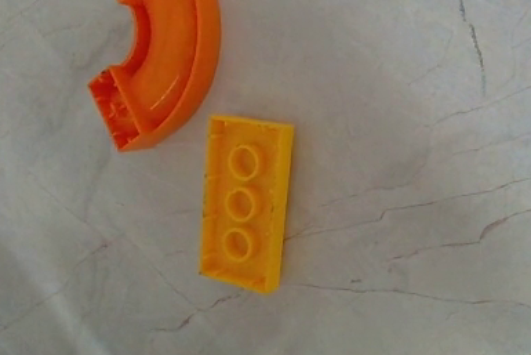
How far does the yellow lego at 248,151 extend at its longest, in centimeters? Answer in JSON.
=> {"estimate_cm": 6}
